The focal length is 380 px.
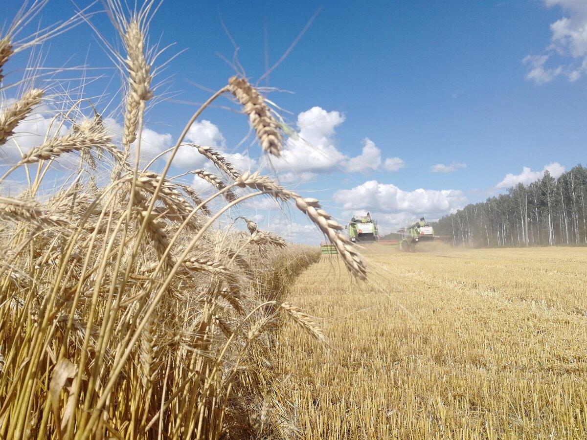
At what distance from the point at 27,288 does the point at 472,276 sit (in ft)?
44.8

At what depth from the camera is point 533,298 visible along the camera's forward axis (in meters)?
9.02

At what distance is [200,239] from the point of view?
192 centimetres

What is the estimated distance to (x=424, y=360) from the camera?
481 centimetres

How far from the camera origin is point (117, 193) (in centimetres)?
151

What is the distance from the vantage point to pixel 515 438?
111 inches

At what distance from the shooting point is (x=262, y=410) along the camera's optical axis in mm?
3350

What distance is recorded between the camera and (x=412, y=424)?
10.4 feet

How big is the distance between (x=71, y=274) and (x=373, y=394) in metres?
3.02

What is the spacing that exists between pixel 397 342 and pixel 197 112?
17.1 feet

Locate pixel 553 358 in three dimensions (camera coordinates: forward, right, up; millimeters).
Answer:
(4840, 3291, -1752)

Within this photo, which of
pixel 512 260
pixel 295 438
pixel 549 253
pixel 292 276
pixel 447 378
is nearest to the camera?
pixel 295 438

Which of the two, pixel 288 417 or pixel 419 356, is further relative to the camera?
pixel 419 356

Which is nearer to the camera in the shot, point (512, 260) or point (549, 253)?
point (512, 260)

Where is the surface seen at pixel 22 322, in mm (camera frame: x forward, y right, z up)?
(1608, -1137, -432)

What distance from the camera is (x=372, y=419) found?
10.3 feet

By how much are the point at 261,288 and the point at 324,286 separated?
5.95 m

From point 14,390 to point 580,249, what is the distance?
4427cm

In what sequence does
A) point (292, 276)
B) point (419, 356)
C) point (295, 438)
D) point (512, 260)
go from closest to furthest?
point (295, 438) → point (419, 356) → point (292, 276) → point (512, 260)

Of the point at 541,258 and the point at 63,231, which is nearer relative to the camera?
the point at 63,231

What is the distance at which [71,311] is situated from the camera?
119 centimetres

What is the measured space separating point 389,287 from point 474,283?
38.3ft

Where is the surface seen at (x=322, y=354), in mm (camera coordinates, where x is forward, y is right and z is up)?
(4977, 378, -1751)
